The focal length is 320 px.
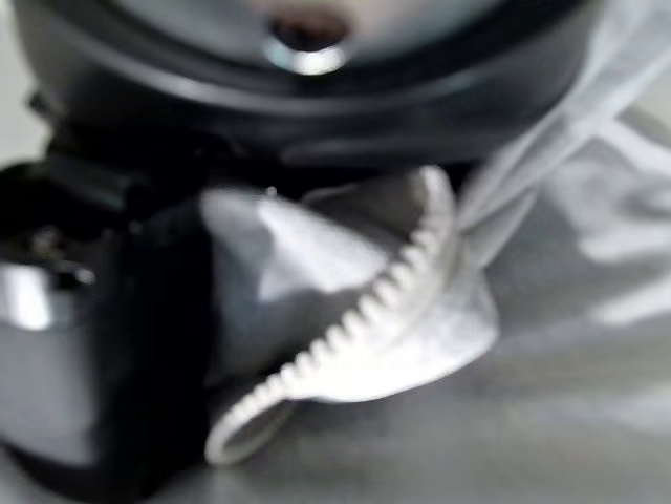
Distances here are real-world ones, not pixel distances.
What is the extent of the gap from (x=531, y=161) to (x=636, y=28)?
3.9 centimetres

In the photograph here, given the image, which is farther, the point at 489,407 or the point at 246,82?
the point at 489,407

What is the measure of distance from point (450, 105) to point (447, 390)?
8.8 cm

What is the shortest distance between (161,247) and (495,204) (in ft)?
0.277

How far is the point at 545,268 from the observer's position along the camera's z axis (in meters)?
0.119

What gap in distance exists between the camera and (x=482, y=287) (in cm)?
7.1

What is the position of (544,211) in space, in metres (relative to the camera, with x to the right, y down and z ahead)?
(0.080, -0.019, 0.120)

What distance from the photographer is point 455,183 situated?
0.252ft

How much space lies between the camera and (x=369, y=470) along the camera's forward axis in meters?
0.088

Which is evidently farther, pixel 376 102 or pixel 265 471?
pixel 265 471

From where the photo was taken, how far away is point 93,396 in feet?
0.173

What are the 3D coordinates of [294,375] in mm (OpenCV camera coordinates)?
(-8, 22, 62)

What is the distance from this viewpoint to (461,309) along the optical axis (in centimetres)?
6.6

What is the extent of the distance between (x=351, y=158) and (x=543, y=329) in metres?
0.098

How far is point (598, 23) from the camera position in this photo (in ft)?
0.234

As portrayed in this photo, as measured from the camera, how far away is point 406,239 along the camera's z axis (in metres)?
0.065

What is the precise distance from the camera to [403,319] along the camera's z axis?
0.060 m

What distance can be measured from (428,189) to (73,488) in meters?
0.091

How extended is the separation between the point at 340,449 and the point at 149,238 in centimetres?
7.5

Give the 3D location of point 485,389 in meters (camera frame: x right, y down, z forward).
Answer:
(0.051, 0.042, 0.107)

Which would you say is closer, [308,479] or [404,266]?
[404,266]
